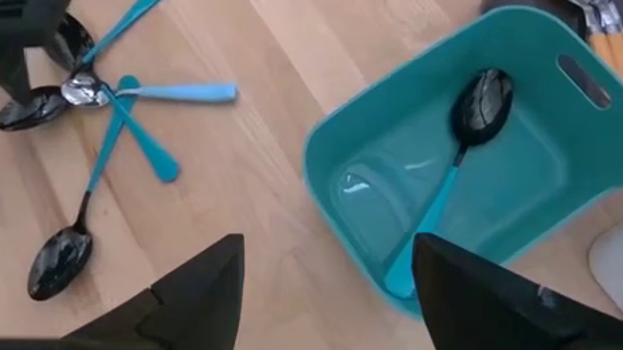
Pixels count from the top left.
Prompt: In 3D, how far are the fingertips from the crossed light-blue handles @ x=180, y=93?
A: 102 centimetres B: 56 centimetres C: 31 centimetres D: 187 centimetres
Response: C: 31 centimetres

